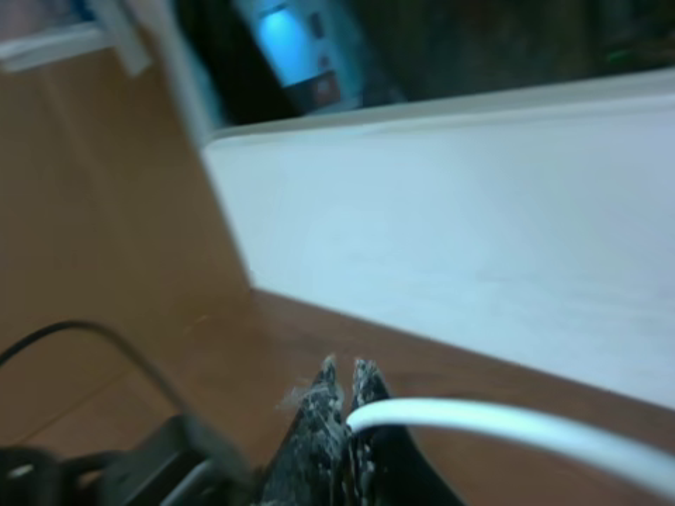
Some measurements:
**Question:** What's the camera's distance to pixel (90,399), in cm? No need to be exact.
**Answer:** Around 86 cm.

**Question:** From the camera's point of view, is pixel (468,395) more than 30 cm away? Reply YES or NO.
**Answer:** YES.

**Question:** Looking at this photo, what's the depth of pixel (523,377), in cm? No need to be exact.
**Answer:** Around 65 cm.

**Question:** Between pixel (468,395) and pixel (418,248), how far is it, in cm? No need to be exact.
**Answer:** Around 22 cm.

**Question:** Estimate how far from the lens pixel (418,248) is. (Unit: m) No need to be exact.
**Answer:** Around 0.69 m.

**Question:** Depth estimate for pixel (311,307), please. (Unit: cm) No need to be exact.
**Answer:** Around 97 cm.

